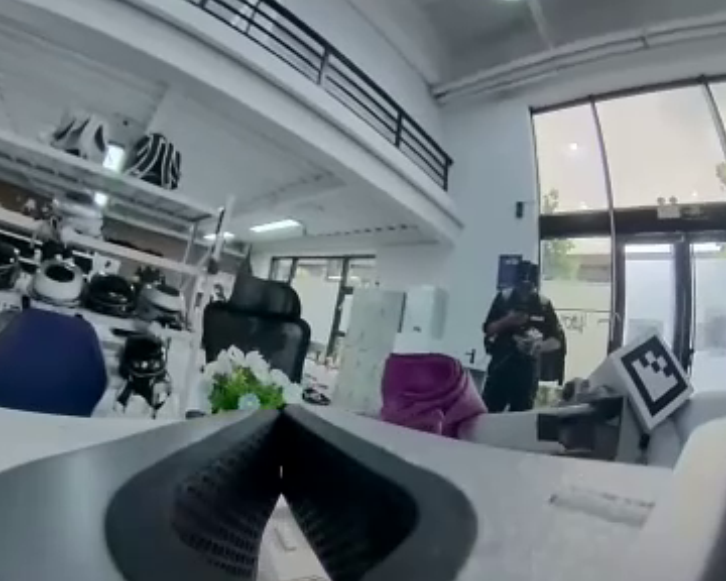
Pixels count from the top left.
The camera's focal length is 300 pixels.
**Let me know the depth of the spot at 390,73. Use a full sentence.**
The z-distance from the camera to the spot at 390,73 is 3.49 m.

**Looking at this photo, is the spot at 349,65 or the spot at 474,97 farther from where the picture was taken? Use a full sentence.**
Of the spot at 349,65 and the spot at 474,97, the one with the larger depth is the spot at 474,97.

**Identify the one closer to the camera: the spot at 115,380 or the spot at 428,15. Use a full sentence.**
In the comparison between the spot at 115,380 and the spot at 428,15, the closer to the camera is the spot at 115,380.

**Pick the nearer of the spot at 122,356 and the spot at 224,420. Use a full sentence.**
Of the spot at 122,356 and the spot at 224,420, the lower depth value goes to the spot at 224,420.

**How far do you reckon the spot at 349,65 is from the spot at 122,356? Use a full sentence.**
A straight line from the spot at 349,65 to the spot at 122,356 would be 3.43 m long.

